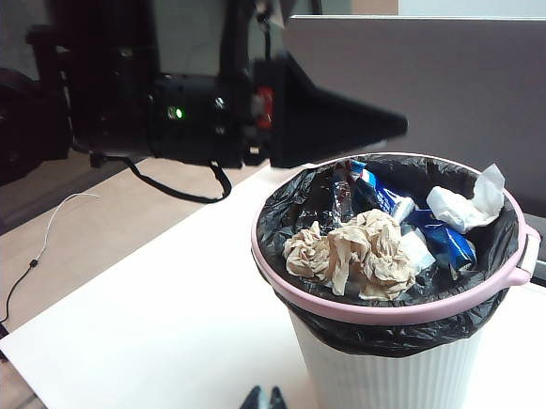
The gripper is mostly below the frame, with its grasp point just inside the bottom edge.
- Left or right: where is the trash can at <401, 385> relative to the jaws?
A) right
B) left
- A
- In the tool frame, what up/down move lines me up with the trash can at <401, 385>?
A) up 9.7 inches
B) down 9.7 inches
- B
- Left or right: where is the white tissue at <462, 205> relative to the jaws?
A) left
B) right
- B
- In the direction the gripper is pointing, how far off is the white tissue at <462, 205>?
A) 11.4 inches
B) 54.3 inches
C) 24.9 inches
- A
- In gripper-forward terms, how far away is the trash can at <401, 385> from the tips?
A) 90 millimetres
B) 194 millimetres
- B
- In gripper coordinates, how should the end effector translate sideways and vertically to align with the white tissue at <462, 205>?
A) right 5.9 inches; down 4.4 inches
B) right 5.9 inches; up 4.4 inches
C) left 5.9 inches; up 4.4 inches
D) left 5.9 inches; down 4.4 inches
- A
